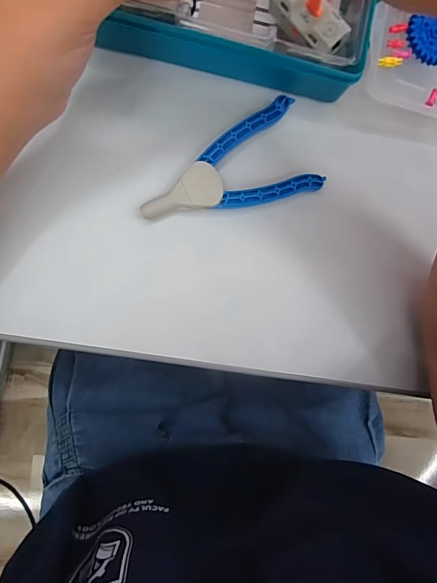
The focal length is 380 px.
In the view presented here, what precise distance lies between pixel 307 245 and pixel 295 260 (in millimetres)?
15

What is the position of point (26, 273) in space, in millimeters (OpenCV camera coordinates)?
(-138, -13, 270)

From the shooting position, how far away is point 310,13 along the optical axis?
24.5 cm

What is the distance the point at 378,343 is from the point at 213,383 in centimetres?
20.4

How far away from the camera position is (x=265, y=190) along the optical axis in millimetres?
269

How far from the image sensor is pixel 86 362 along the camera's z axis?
42.0 cm

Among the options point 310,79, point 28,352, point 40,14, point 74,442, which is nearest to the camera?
point 40,14

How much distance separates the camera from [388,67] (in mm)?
264

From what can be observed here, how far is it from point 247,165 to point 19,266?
181 mm

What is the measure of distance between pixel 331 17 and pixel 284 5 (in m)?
0.031

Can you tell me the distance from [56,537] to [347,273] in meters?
0.270

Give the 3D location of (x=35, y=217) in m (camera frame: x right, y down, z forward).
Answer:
(-0.129, -0.052, 0.265)

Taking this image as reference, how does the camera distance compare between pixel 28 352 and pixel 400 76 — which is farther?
pixel 28 352

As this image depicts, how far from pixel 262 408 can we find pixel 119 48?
35.8 centimetres

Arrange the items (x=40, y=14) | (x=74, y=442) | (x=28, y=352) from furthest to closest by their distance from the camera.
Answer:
(x=28, y=352)
(x=74, y=442)
(x=40, y=14)

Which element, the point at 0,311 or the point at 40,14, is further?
the point at 0,311

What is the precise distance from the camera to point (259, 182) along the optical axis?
11.26 inches

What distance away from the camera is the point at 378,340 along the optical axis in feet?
0.965

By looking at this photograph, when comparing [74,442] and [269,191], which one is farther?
[74,442]

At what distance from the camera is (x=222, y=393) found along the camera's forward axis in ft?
1.417

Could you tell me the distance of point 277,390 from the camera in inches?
16.82

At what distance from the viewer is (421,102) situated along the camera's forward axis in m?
0.272

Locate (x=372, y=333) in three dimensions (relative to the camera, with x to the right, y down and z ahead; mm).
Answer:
(120, 33, 294)
